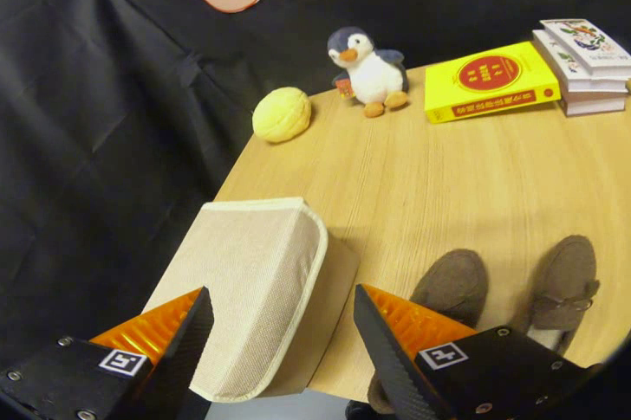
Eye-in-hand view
- What is the distance between the camera and the penguin toy at 367,72? I need it in centimeters. Number only.
= 56.9
- Who's farther from the camera here, the wooden table at 461,181 or the yellow round plush at 282,115?
= yellow round plush
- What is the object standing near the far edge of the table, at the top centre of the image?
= It is a plush penguin toy.
- Guess how far the yellow book at 490,81 is from the lens. I need it in centimeters. Number only.
= 38.9
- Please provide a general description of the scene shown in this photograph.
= The photograph shows a light wooden tabletop holding a beige fabric-covered box, a rounded yellow object, a plush penguin, several books and a pair of brown shoes. Two dark gripper fingers with orange inner surfaces extend into the view from the bottom. Dark fabric hangs behind and to the left of the table.
